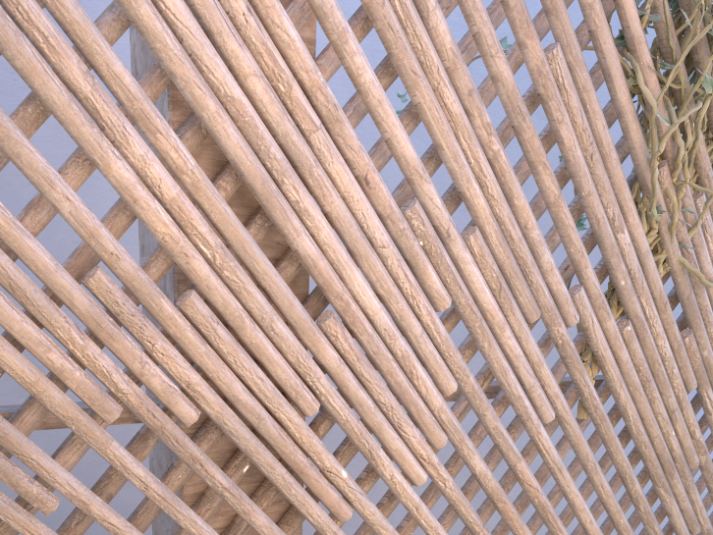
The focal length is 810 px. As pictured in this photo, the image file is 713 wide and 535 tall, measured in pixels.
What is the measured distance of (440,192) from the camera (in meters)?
3.35

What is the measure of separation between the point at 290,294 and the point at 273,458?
0.84ft

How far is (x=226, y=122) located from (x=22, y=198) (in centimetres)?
154

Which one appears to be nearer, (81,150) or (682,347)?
(81,150)

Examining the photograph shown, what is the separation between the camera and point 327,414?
4.78 ft

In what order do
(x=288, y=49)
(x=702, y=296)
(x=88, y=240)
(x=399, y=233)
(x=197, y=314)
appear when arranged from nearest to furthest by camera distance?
1. (x=88, y=240)
2. (x=197, y=314)
3. (x=288, y=49)
4. (x=399, y=233)
5. (x=702, y=296)

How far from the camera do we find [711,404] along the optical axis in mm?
2093

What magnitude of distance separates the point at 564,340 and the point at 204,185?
833mm

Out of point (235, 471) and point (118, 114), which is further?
point (235, 471)

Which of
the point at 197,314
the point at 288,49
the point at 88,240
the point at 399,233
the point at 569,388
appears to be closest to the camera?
the point at 88,240

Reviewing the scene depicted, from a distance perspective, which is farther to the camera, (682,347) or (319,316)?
(682,347)

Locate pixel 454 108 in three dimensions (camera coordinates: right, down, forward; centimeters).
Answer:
(16, -23, 152)

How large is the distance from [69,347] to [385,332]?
545 millimetres

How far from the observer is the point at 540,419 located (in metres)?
1.73

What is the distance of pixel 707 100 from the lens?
6.13 ft

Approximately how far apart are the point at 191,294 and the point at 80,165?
210 mm

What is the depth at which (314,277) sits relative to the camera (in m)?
1.38

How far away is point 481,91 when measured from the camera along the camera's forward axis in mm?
1647

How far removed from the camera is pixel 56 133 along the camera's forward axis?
265cm

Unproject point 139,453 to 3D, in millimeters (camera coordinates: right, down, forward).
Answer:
(-334, 265, 1237)

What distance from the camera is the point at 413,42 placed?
147cm

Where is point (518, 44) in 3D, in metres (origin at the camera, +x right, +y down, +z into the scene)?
(0.27, -0.34, 1.63)

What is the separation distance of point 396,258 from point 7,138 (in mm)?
617
